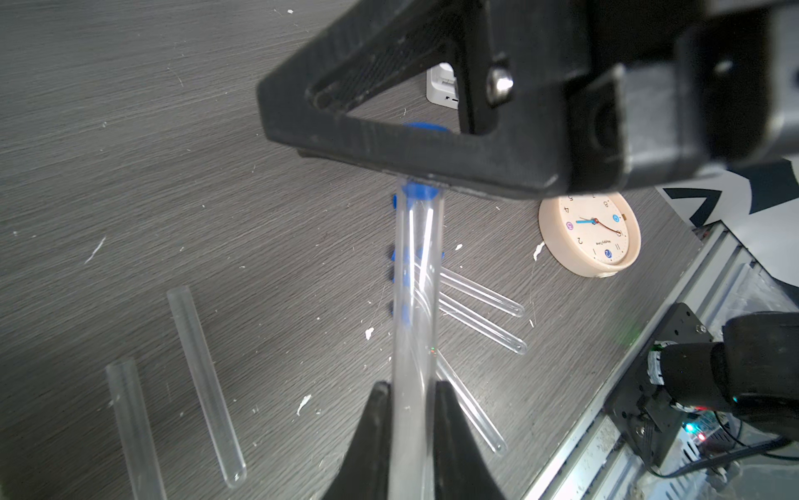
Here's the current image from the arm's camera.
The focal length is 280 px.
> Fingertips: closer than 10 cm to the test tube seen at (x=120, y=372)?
No
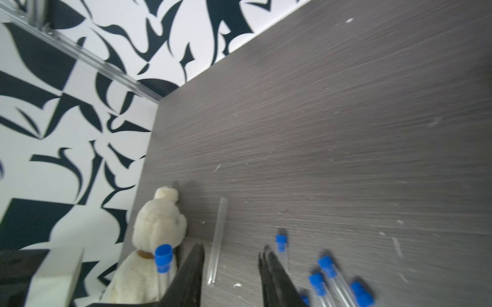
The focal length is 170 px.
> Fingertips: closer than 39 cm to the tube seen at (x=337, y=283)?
Yes
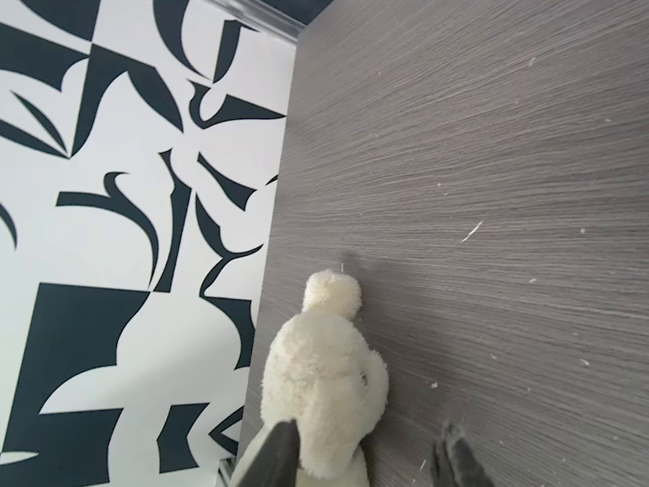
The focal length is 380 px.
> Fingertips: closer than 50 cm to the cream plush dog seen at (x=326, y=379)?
Yes
